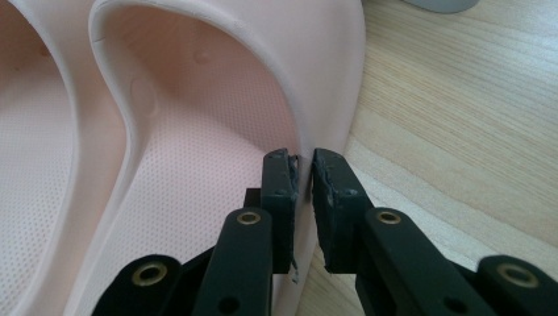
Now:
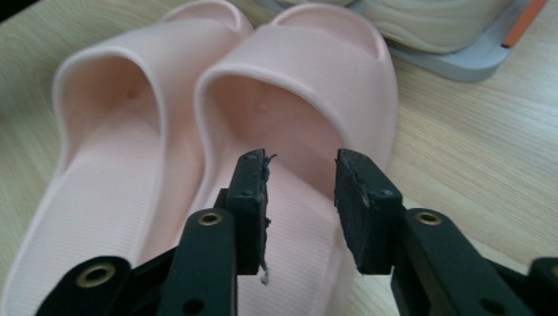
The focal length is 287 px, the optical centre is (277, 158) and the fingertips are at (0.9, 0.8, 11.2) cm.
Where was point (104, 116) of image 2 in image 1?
[10, 77]
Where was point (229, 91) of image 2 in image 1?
[154, 32]
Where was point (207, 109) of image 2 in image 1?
[111, 56]
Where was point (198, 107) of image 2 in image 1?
[98, 54]
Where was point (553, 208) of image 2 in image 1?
[539, 157]
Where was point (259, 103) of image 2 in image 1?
[200, 49]
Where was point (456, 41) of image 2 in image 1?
out of view
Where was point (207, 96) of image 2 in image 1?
[107, 38]
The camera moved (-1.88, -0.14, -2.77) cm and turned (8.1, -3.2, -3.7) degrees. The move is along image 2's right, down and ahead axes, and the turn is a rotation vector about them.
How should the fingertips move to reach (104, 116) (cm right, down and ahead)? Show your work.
Same point in image 1: (10, 77)
Lens distortion: small
Without the rotation = (10, 77) rotated by (-8.1, 3.2, 3.7) degrees = (50, 107)
Parallax in x = 50 - 104 = -54 px
Pixels from centre = 50 - 277 = -227 px
Depth = (focal length · move right - pixels from centre · move ahead) / parallax = (287 · (-1.88) - (-227) · (-2.77)) / (-54) = (-539.56 - 628.79) / (-54) = -1168.35 / (-54) = 21.6 cm
Right of the camera = (x - centre x) · depth / focal length = (104 - 277) · 21.6 / 287 = -13.0 cm
Down from the camera = (y - centre y) · depth / focal length = (116 - 158) · 21.6 / 287 = -3.2 cm
From the fingertips = (right, down, depth) - fingertips = (-13.0, -3.2, 21.6) - (0.9, 0.8, 11.2) = (-13.9, -4.0, 10.4) cm
Would closing now pinch that exact spot? no
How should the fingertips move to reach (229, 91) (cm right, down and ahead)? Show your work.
Same point in image 1: (154, 32)
Lens distortion: small
Without the rotation = (154, 32) rotated by (-8.1, 3.2, 3.7) degrees = (185, 73)
Parallax in x = 185 - 229 = -44 px
Pixels from centre = 185 - 277 = -92 px
Depth = (focal length · move right - pixels from centre · move ahead) / parallax = (287 · (-1.88) - (-92) · (-2.77)) / (-44) = (-539.56 - 254.84) / (-44) = -794.4 / (-44) = 18.1 cm
Right of the camera = (x - centre x) · depth / focal length = (229 - 277) · 18.1 / 287 = -3.0 cm
Down from the camera = (y - centre y) · depth / focal length = (91 - 158) · 18.1 / 287 = -4.2 cm
From the fingertips = (right, down, depth) - fingertips = (-3.0, -4.2, 18.1) - (0.9, 0.8, 11.2) = (-3.9, -5.0, 6.9) cm
Would closing now pinch that exact spot? no
